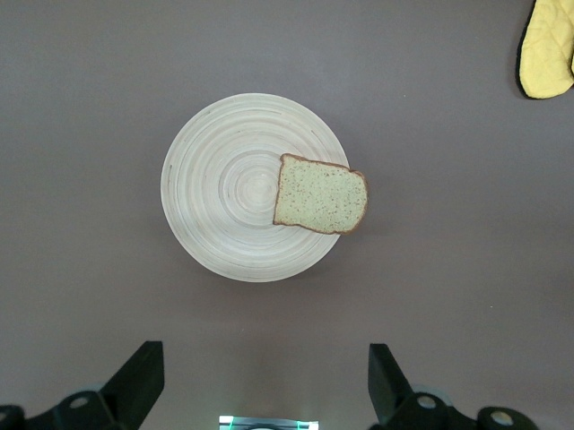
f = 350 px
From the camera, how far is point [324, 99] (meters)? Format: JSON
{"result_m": 0.556}
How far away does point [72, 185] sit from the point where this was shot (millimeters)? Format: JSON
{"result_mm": 578}
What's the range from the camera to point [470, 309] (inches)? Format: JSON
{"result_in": 25.1}
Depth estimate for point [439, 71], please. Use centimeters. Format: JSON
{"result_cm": 54.6}
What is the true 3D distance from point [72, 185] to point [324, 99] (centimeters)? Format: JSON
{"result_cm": 44.2}
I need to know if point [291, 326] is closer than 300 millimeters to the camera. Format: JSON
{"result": false}
